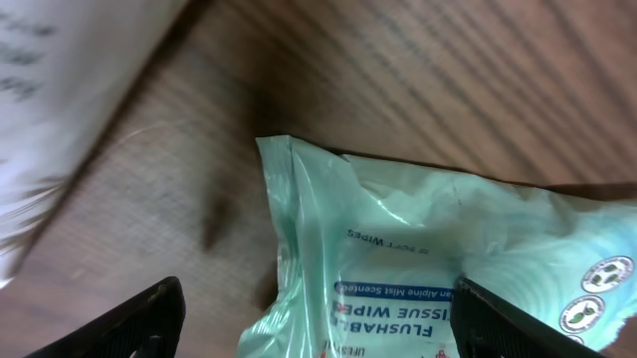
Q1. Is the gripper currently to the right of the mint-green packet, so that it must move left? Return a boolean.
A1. False

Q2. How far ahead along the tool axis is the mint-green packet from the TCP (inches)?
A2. 0.5 inches

